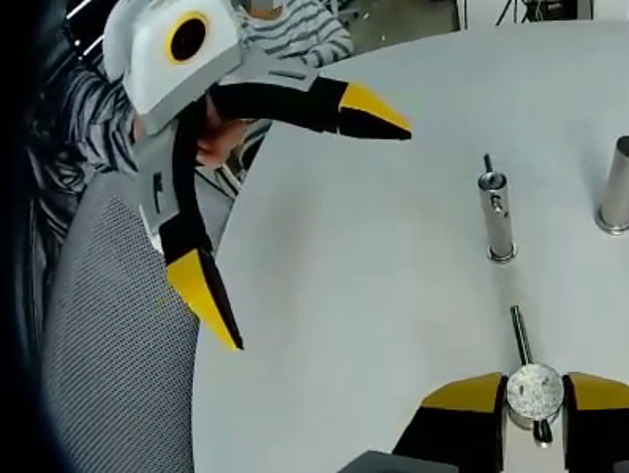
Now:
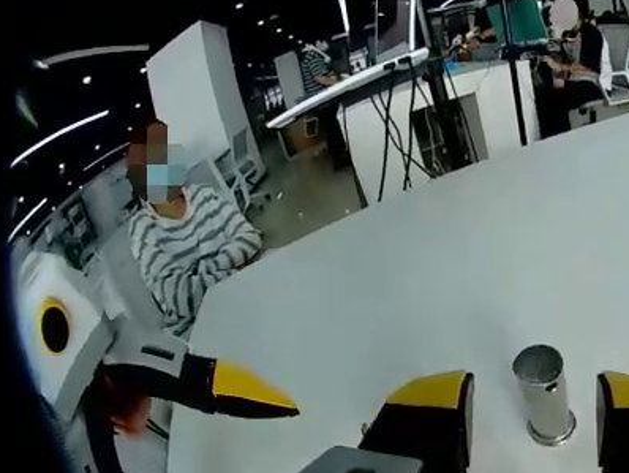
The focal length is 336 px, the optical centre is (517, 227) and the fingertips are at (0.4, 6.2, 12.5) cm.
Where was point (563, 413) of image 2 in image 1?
[625, 212]
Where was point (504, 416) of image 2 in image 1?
[577, 194]
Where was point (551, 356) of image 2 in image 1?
out of view
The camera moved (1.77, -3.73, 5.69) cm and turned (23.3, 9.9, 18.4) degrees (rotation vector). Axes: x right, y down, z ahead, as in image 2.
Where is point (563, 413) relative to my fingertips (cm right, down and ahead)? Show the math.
In image 1: (625, 212)
Lens distortion: too large to triangulate
Depth by eye ~ 13.6 cm
Right of the camera ~ 2.1 cm
Down from the camera ~ 8.5 cm
Offset = (right, down, depth) - fingertips = (2.1, 8.5, 13.6) - (0.4, 6.2, 12.5) = (1.7, 2.3, 1.1) cm
Between the fingers? no
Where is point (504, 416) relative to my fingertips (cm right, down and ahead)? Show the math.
In image 1: (577, 194)
Lens distortion: too large to triangulate
Depth by eye ~ 16.4 cm
Right of the camera ~ -0.7 cm
Down from the camera ~ 10.4 cm
Offset = (right, down, depth) - fingertips = (-0.7, 10.4, 16.4) - (0.4, 6.2, 12.5) = (-1.1, 4.2, 3.9) cm
Between the fingers? no
